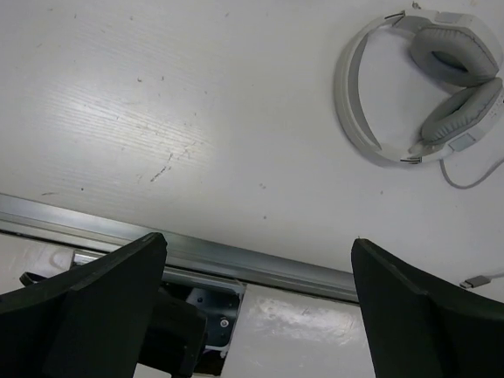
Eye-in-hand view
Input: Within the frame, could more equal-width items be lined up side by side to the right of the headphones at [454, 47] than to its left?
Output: no
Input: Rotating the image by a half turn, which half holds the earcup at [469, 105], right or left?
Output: left
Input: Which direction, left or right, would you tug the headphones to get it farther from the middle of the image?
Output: right
